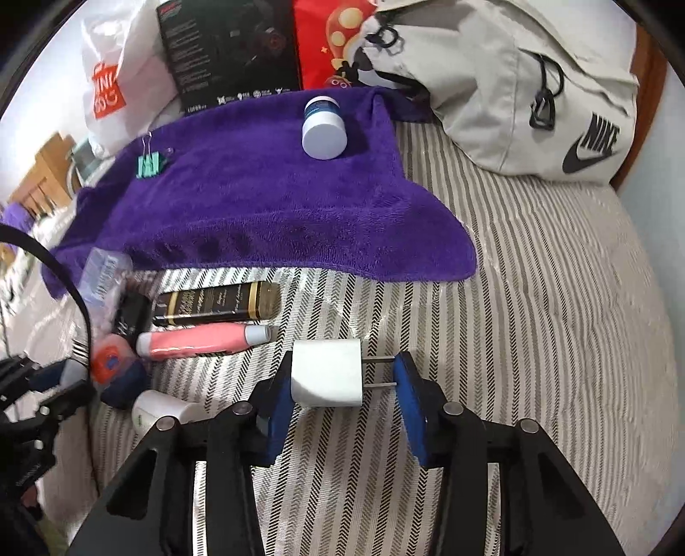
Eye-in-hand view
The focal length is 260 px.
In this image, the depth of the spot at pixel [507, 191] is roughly 19 centimetres.
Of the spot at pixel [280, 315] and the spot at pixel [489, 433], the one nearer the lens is the spot at pixel [489, 433].
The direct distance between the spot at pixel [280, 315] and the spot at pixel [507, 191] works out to 21 centimetres.
